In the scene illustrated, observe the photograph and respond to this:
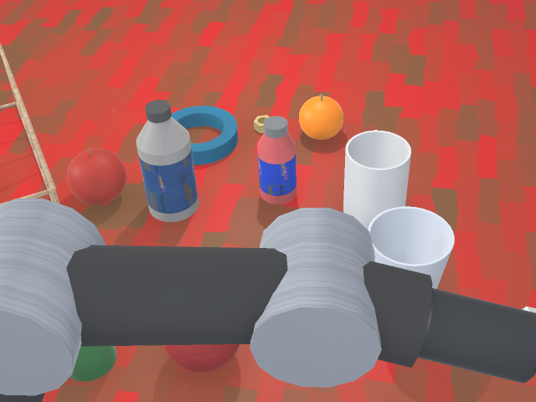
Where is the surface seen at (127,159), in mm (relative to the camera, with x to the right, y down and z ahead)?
(-202, -60, 1060)

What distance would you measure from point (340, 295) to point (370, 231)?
354 millimetres

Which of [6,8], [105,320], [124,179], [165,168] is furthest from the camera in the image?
[6,8]

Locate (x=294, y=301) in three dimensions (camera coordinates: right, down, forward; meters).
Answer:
(0.016, 0.060, 0.438)

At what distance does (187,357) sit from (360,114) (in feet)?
1.740

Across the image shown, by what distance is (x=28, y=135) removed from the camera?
1.105 meters

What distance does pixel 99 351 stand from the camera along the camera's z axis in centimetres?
75.6

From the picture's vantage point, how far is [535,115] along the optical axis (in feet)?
3.617

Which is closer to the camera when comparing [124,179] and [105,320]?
[105,320]

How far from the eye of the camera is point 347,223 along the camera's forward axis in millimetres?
493

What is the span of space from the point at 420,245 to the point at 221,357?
259 mm

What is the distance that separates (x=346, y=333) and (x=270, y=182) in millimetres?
517

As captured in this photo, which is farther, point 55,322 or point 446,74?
point 446,74

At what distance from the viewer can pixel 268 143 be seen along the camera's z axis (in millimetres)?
921

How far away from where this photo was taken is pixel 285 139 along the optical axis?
92.0 centimetres

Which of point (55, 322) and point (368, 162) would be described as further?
point (368, 162)

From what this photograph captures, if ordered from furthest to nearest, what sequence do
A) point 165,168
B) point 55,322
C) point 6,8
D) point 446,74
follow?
point 6,8, point 446,74, point 165,168, point 55,322

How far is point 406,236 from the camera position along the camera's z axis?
832 mm

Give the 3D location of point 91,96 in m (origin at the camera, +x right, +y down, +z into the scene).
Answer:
(-0.285, -0.168, 1.189)

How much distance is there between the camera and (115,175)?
3.125 ft

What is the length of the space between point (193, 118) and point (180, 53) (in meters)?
0.227

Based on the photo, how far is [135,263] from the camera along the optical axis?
0.442 meters
